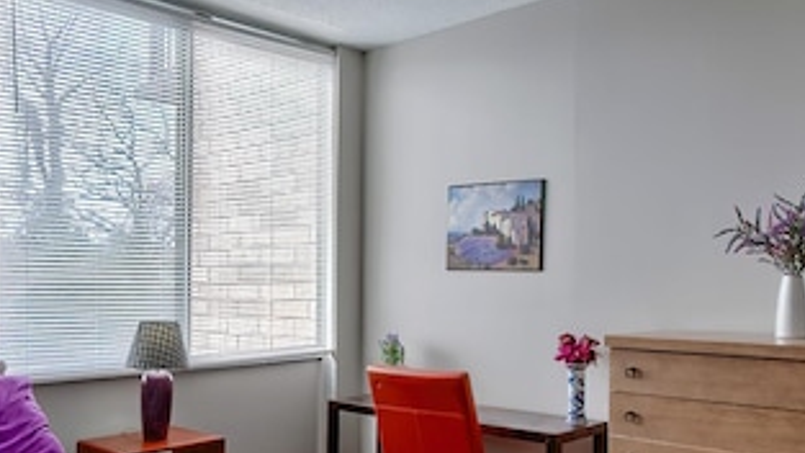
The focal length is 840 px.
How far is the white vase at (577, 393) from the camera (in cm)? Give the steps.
Opposite edges: (576, 363), (576, 422)
Actual size ~ 22.8 cm
Size in pixels = 422 - 363 = 59 px
Depth = focal length * actual size / size in pixels = 840 * 22.8 / 59 = 324.6 cm
